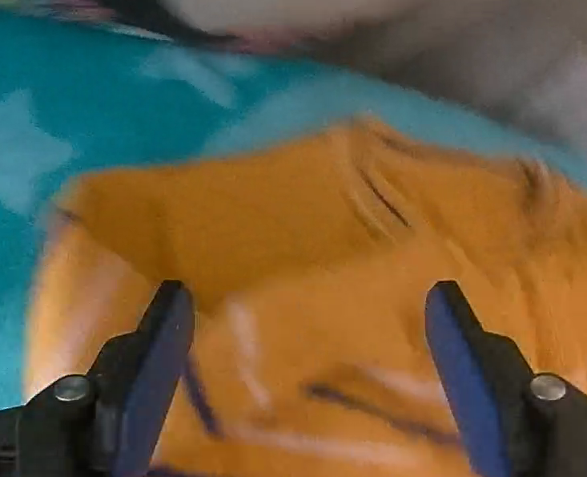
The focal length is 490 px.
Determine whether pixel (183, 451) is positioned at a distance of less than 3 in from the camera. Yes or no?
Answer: No
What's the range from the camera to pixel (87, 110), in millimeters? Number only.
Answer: 198
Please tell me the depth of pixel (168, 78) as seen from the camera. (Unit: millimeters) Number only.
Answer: 216
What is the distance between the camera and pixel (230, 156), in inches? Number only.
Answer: 8.4
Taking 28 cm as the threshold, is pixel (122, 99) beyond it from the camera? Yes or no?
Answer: No
